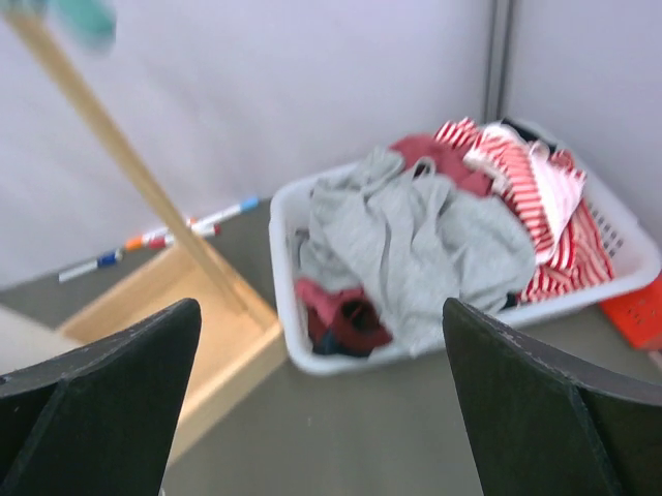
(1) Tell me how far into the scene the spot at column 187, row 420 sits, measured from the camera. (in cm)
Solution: The camera is 41.7 cm from the spot at column 187, row 420.
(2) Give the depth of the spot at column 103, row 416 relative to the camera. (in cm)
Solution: It's 8.5 cm away.
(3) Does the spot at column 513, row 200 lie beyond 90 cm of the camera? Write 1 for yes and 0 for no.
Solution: 0
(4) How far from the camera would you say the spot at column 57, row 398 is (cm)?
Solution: Estimated at 7.0 cm.
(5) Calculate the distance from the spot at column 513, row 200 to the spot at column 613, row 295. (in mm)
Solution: It comes to 129 mm.
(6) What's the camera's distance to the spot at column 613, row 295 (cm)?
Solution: 34.3 cm, roughly.
